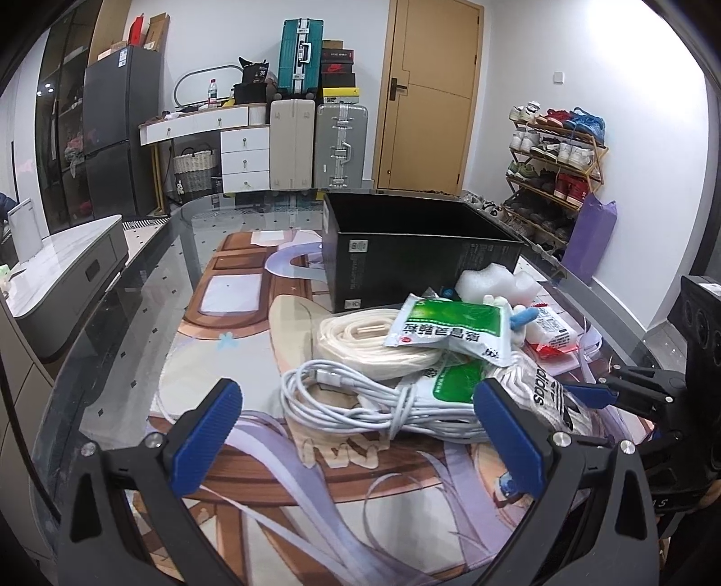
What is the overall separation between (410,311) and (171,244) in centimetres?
39.8

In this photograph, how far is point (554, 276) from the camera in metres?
0.410

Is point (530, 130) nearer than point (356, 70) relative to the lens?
Yes

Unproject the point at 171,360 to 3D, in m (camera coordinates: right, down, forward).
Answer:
(-0.138, 0.045, 0.166)

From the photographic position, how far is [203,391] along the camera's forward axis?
15.2cm

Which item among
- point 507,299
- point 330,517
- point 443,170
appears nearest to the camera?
point 330,517

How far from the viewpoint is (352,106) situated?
151.2 cm

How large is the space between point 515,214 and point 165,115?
257.2cm

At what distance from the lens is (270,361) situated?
182 mm

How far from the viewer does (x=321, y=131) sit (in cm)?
157.5

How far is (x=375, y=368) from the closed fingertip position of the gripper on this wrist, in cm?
3.2

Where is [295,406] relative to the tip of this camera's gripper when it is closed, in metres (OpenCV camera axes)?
(-0.033, 0.022, 0.007)

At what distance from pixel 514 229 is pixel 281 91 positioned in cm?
185.1

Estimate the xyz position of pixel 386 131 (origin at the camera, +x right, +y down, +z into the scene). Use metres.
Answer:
(0.242, -1.442, 2.058)

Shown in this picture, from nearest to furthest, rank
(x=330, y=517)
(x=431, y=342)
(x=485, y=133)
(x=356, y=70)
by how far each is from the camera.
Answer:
(x=330, y=517)
(x=431, y=342)
(x=356, y=70)
(x=485, y=133)

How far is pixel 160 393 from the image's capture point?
0.467ft

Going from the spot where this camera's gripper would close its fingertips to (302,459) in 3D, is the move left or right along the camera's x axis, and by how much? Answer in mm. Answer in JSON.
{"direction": "left", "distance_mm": 30}

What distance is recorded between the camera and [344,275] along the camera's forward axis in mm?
203

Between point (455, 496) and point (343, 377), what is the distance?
0.309 feet

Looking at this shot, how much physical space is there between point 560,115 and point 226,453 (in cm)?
194.0

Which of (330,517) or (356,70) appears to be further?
(356,70)

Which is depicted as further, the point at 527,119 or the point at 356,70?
the point at 356,70

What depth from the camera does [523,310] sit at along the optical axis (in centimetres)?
20.4

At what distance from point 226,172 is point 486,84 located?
7.790ft

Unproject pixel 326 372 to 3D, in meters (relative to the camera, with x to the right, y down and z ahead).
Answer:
(-0.019, 0.042, 0.156)

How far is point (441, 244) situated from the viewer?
0.205 m

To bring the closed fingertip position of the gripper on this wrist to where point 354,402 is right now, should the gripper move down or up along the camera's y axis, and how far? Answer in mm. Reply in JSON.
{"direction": "down", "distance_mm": 28}
